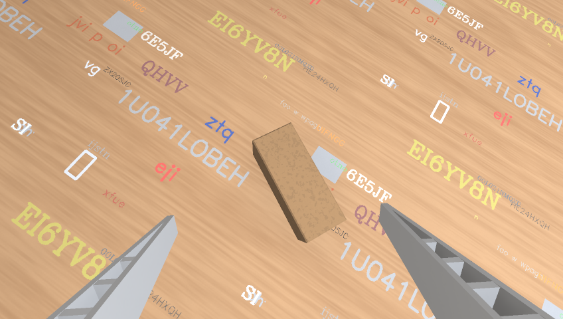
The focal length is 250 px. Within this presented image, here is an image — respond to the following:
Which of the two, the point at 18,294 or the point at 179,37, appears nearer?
the point at 18,294

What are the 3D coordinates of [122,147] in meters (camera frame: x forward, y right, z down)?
(0.180, -0.115, -0.009)

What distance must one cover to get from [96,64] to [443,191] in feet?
0.946

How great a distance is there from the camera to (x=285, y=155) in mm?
154

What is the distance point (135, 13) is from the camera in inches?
8.17

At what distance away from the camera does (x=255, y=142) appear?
6.06 inches

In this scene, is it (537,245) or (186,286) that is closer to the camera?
(186,286)

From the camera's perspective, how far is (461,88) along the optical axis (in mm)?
221

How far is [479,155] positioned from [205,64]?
238 millimetres

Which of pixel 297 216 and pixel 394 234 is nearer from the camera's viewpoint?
pixel 394 234

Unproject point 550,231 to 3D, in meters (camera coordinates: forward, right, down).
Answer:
(0.196, 0.212, 0.057)

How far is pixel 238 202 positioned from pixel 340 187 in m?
0.077

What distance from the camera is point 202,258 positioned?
16.7 cm

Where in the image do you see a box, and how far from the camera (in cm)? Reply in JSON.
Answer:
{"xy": [297, 183], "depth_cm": 15.0}

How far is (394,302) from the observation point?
172 millimetres

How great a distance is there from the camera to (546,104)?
0.742 feet

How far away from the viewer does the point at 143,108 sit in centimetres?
18.8

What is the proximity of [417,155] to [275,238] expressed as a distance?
13.2 centimetres
